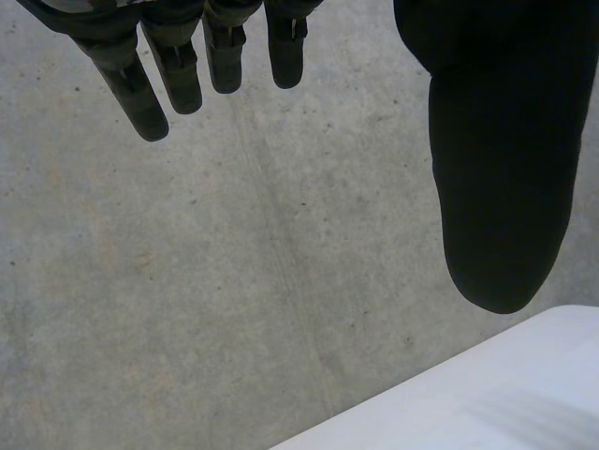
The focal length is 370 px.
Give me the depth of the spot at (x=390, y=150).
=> 83.4 cm
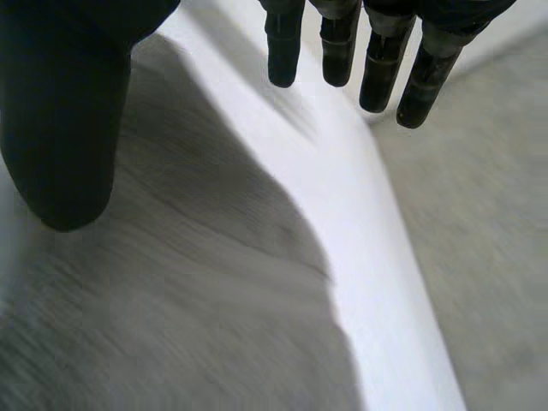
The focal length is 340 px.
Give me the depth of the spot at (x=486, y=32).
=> 70.3 cm
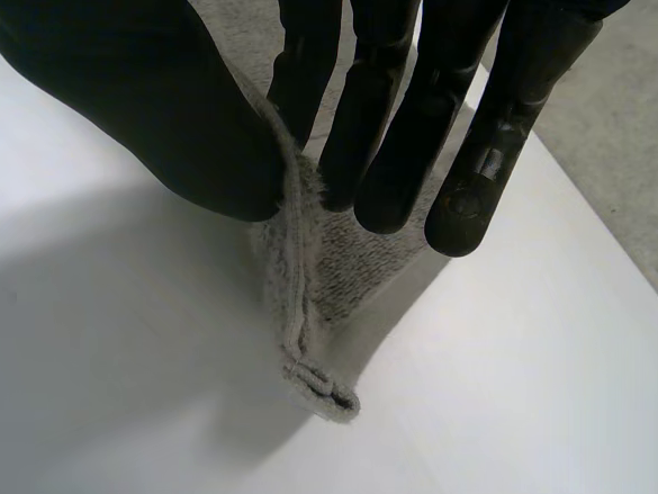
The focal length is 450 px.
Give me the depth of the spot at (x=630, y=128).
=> 55.6 cm
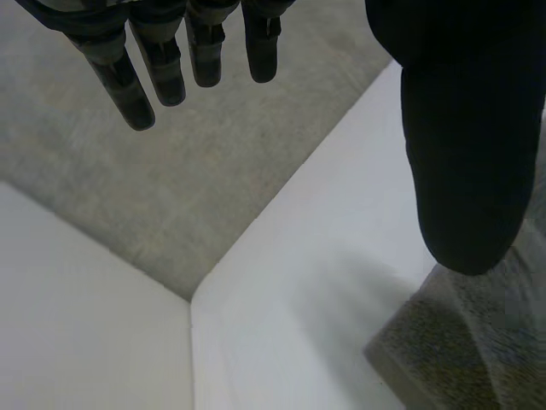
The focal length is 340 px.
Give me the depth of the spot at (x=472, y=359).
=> 20.6 cm
